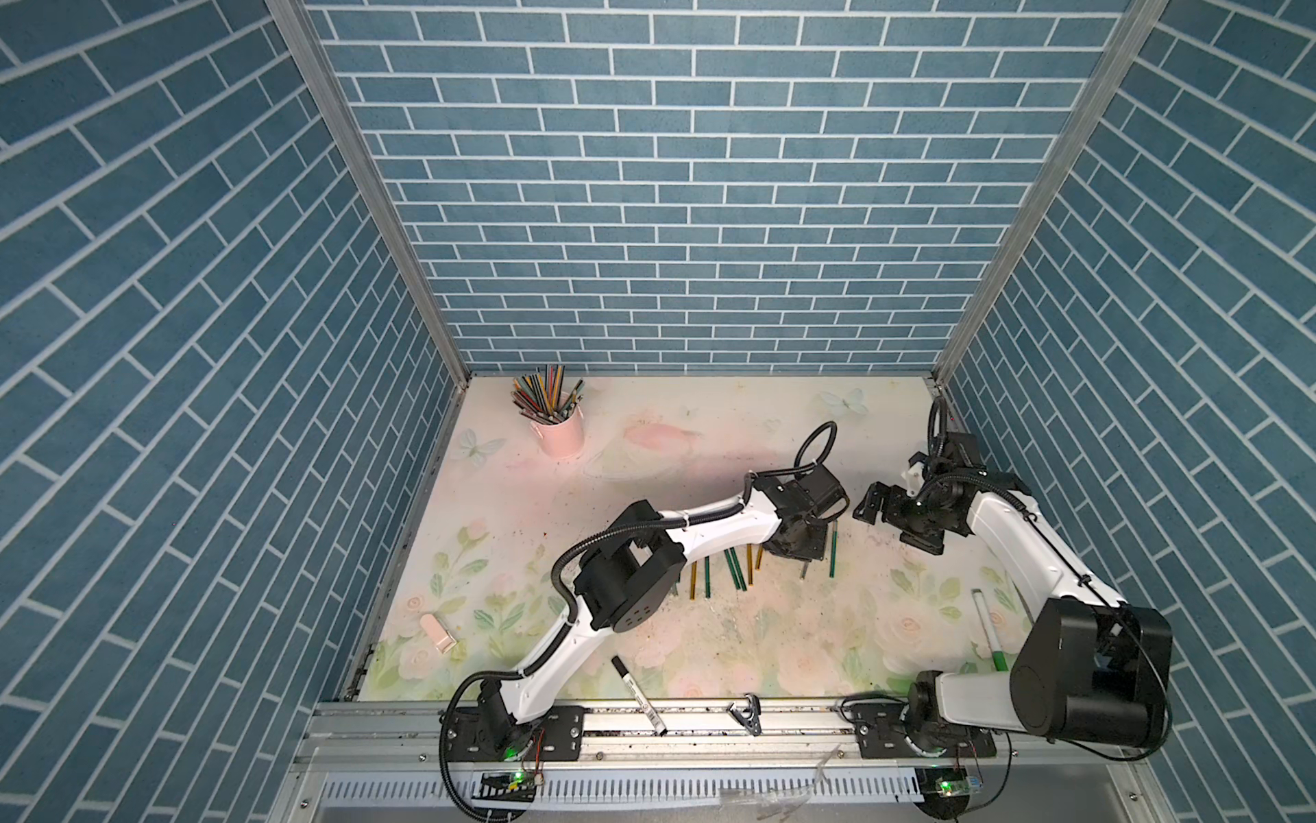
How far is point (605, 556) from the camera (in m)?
0.579
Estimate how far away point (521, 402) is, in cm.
96.4
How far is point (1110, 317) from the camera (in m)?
0.785
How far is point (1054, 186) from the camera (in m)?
0.892
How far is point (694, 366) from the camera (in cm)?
126.9
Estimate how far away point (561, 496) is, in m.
1.022
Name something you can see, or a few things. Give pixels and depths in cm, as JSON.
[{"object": "coloured pencils bundle", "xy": [539, 394], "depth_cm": 100.0}, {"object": "pink eraser", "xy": [441, 638], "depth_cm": 81.5}, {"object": "pink metal pencil cup", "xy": [564, 439], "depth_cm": 102.4}]
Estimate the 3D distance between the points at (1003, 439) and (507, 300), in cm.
109.8
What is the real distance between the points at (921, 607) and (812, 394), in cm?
51.9
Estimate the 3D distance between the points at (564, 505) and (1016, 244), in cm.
102.5
